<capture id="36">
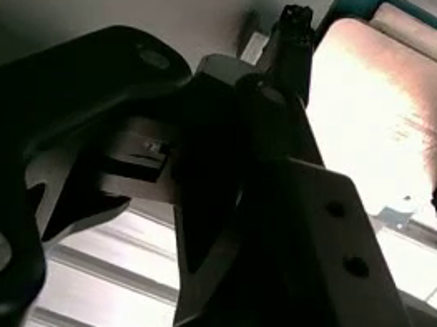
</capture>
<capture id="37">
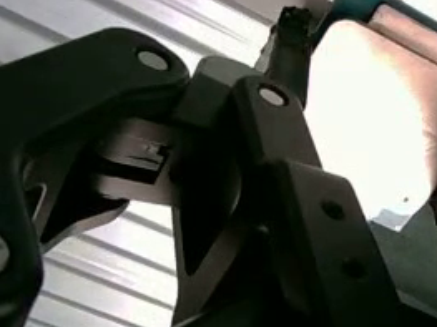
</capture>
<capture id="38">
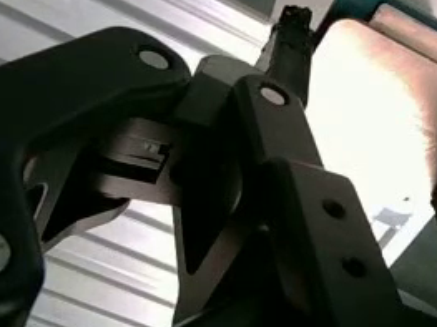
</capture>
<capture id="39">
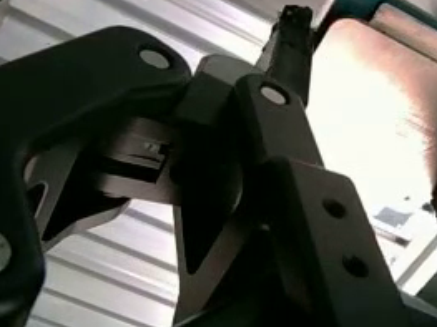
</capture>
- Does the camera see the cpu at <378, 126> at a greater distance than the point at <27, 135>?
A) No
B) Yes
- B
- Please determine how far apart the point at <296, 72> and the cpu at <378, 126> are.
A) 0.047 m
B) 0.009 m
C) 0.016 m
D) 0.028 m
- D
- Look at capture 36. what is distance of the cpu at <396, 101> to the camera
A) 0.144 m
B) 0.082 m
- A
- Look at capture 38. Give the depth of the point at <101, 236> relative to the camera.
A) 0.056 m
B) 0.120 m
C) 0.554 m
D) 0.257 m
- C
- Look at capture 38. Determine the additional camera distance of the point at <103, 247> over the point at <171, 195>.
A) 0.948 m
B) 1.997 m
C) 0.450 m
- C
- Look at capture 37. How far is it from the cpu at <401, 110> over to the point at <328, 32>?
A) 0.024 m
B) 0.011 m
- A
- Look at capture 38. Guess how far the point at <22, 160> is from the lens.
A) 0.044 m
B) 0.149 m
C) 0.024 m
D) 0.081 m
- D
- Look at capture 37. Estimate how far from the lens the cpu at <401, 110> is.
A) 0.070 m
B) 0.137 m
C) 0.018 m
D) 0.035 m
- B
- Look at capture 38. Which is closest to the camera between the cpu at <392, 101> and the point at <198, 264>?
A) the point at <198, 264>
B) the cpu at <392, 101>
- A
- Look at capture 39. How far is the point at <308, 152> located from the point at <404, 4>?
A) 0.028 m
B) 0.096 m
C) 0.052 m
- C
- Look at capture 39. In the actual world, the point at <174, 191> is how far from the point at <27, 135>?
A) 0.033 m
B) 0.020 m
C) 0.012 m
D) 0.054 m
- A
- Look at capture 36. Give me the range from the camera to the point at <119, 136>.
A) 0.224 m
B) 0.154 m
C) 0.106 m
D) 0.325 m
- C
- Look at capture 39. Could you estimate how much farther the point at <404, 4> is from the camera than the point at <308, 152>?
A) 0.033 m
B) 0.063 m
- A
